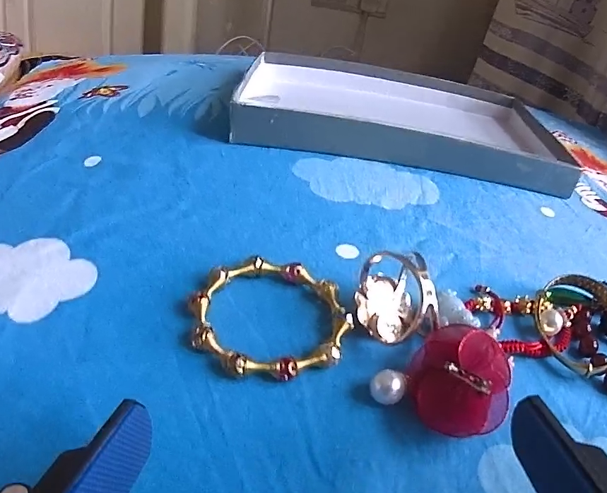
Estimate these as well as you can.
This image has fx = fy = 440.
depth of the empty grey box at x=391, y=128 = 29.9 centimetres.
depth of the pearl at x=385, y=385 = 15.7 centimetres.
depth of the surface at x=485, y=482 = 13.7 centimetres.
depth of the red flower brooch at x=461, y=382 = 14.8 centimetres.
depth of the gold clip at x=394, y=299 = 19.0 centimetres.
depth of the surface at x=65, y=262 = 20.2 centimetres.
